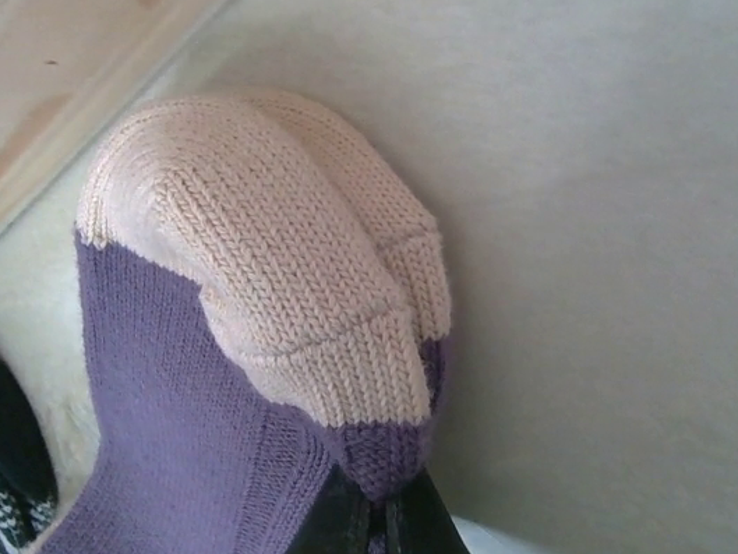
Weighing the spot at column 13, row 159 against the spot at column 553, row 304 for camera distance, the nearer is the spot at column 553, row 304.
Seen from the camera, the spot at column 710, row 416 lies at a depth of 6.6 centimeters.
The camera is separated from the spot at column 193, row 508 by 11.7 centimeters.
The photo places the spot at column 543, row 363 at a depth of 7.7 centimeters.
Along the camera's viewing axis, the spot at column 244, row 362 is 7.7 centimeters out.
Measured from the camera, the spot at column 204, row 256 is 7.3 centimeters away.
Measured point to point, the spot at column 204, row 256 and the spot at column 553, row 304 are 4.7 centimeters apart.
